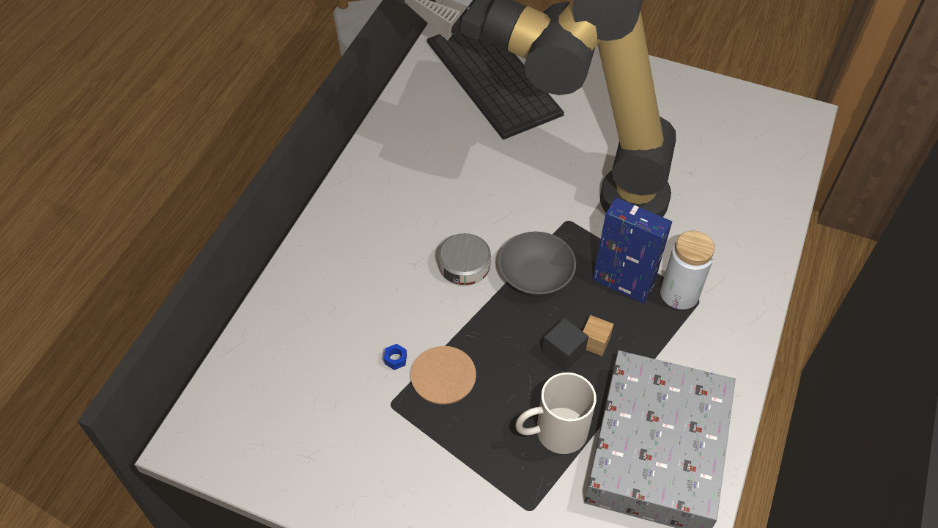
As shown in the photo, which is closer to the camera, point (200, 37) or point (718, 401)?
point (718, 401)

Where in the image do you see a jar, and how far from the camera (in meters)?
(687, 270), 1.401 meters

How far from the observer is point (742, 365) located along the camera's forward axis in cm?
143.1

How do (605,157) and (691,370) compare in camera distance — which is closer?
(691,370)

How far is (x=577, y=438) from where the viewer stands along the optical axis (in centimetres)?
131.1

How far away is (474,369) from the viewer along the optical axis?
1418mm

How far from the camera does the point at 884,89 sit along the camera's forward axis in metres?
2.308

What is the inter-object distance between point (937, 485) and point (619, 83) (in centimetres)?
68.3

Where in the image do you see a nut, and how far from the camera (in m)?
(393, 351), 1.432 m

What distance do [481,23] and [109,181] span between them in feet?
6.083

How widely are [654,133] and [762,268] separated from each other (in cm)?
29.7

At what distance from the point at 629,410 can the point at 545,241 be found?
0.344 m

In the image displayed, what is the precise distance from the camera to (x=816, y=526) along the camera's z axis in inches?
66.17

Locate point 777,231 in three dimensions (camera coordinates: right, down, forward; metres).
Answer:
(0.521, -0.055, 1.585)

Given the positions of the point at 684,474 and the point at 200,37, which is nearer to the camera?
the point at 684,474

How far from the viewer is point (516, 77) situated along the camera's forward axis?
178.0 cm

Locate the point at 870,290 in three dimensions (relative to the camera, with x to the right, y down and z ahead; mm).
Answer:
(816, 53, 1909)

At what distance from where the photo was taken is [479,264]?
1497 mm

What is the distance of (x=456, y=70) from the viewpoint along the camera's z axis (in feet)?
5.886
